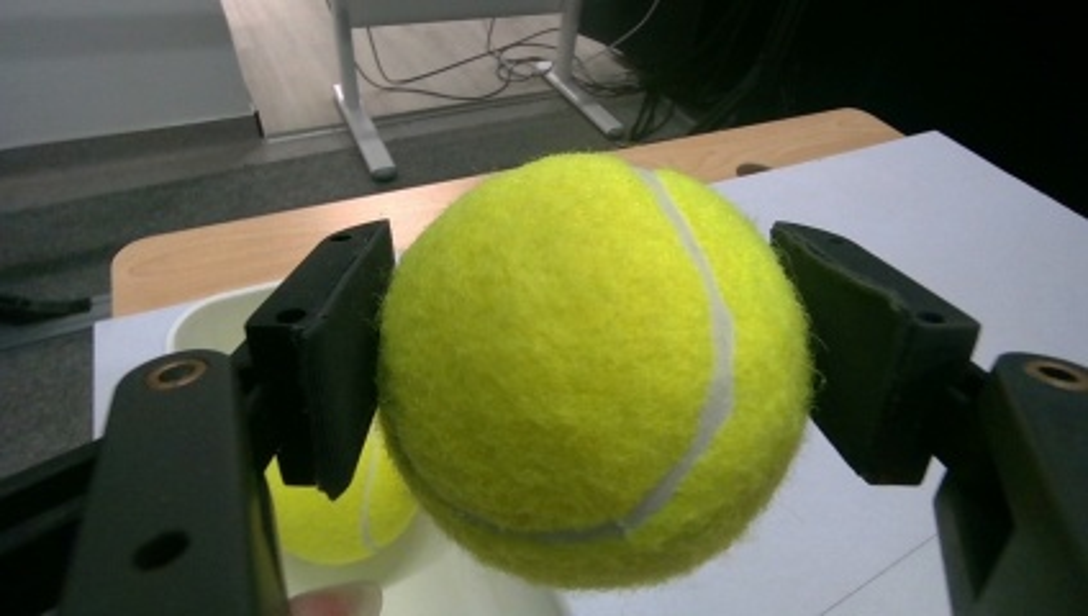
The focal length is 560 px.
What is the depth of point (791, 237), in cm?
10.3
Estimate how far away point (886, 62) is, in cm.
131.0
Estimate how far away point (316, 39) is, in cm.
218.5
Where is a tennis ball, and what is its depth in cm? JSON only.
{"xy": [594, 368], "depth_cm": 7.1}
